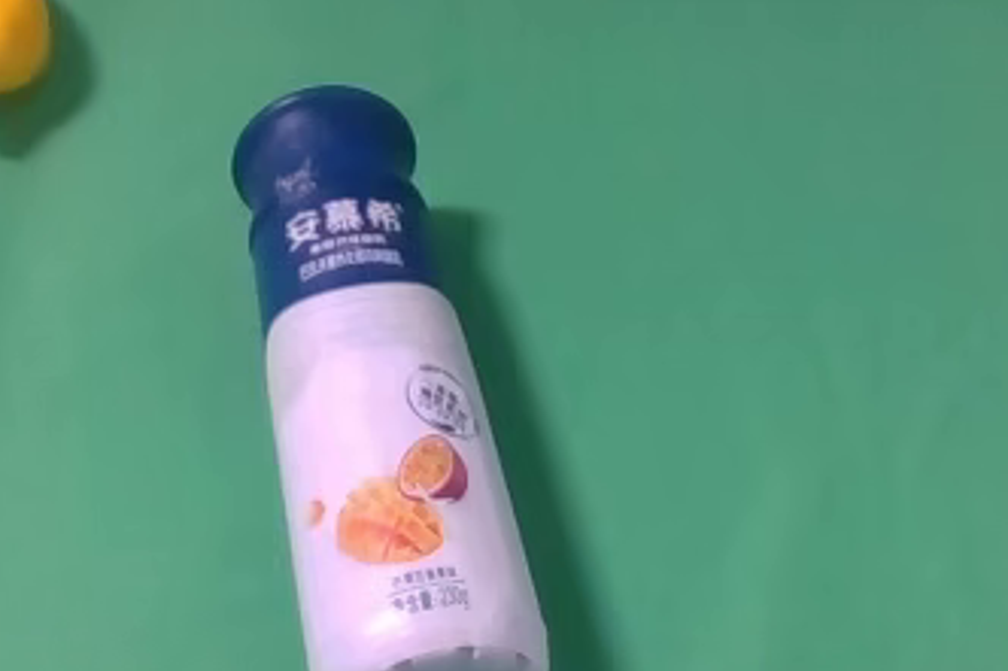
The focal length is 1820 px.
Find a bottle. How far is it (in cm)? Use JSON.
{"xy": [414, 593], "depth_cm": 37.8}
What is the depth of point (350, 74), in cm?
55.8
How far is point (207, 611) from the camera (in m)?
0.434
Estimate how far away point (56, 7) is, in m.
0.587
